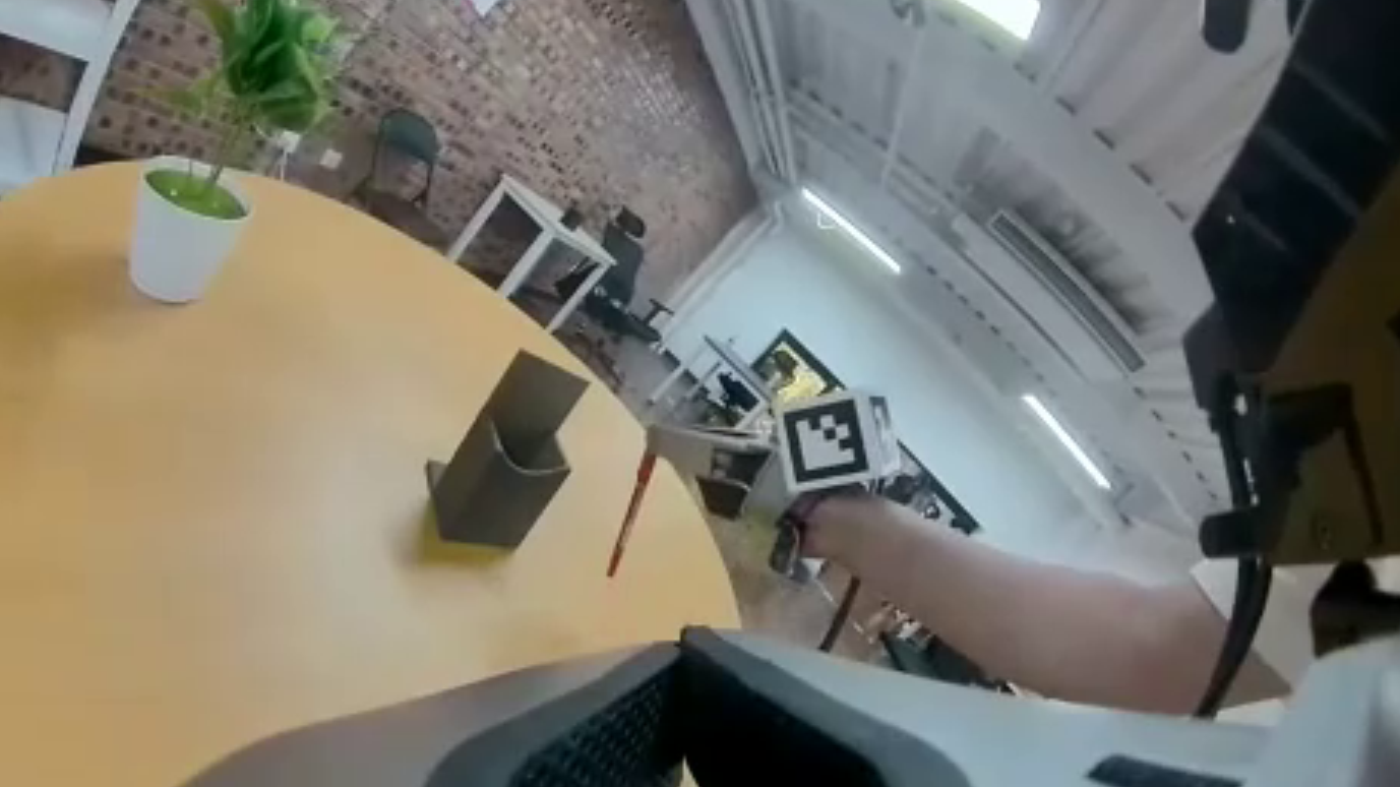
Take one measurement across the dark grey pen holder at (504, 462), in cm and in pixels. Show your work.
Physical size ≈ 8.7 cm
Edge pixels: (470, 428), (556, 491)
Size in the image = √((556 − 470)² + (491 − 428)²) = 107 px
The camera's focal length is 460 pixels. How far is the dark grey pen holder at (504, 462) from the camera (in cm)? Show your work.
Depth = focal length × physical size / size in the image = 460 × 8.7 / 107 = 37.4 cm
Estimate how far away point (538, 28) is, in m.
1.764
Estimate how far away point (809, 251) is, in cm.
439.6
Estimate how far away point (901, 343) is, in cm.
413.2
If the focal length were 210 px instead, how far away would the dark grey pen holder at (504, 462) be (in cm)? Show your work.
Depth = focal length × physical size / size in the image = 210 × 8.7 / 107 = 17.1 cm
